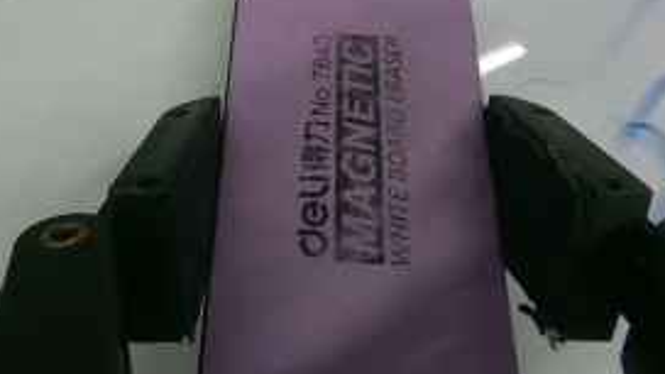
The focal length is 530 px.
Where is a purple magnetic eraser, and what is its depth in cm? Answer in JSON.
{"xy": [358, 323], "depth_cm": 7.8}
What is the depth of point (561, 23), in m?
0.14
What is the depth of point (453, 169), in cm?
8.8
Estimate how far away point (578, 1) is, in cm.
14.8
